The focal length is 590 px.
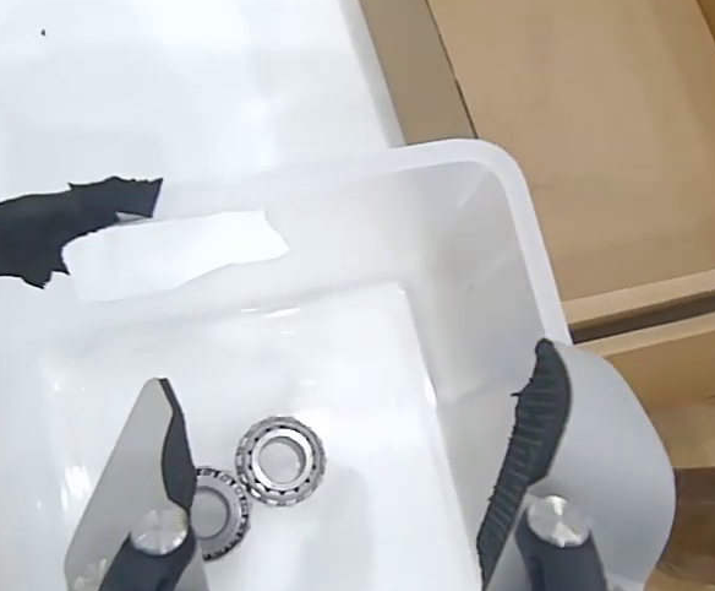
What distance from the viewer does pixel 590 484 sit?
8.8cm

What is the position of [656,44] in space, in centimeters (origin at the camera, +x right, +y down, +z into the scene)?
(16.5, -13.8, 34.2)

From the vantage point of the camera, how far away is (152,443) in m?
0.10

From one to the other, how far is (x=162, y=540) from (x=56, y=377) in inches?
7.49

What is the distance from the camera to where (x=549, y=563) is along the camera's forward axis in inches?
2.96

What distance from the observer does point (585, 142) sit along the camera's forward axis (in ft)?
1.03

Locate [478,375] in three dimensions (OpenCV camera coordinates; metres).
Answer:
(0.048, 0.033, 0.238)

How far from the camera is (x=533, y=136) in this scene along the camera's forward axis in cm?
31.0

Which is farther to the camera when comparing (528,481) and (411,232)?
(411,232)

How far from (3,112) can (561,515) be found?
0.990 feet

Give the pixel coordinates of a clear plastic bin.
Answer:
[518,213]

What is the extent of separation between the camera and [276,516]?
23.9 cm

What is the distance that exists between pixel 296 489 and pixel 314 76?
0.20 m

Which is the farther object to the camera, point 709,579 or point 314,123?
point 314,123

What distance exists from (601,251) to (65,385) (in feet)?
0.85

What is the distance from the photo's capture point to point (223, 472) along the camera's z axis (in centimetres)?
22.9

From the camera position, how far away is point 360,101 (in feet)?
1.01
